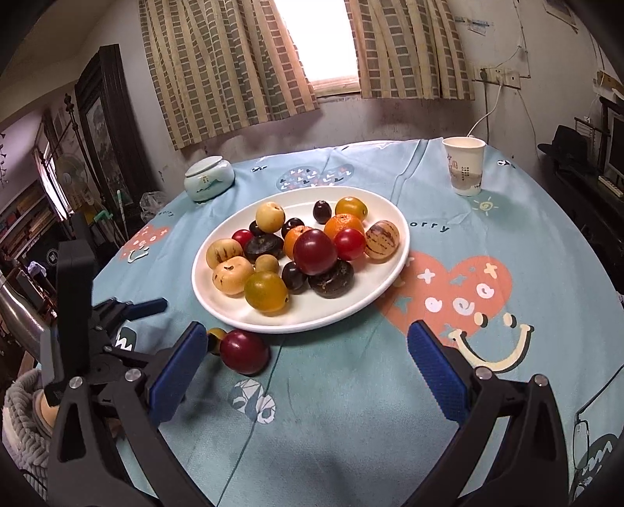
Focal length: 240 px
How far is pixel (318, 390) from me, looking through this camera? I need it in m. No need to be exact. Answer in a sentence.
Pixel (318, 390) lies at roughly 0.16 m from the camera.
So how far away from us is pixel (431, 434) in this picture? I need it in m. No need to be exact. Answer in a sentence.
Pixel (431, 434) is at a depth of 0.11 m.
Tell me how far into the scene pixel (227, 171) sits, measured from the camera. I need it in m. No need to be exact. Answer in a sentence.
From the viewpoint of this photo, pixel (227, 171) is 0.55 m away.
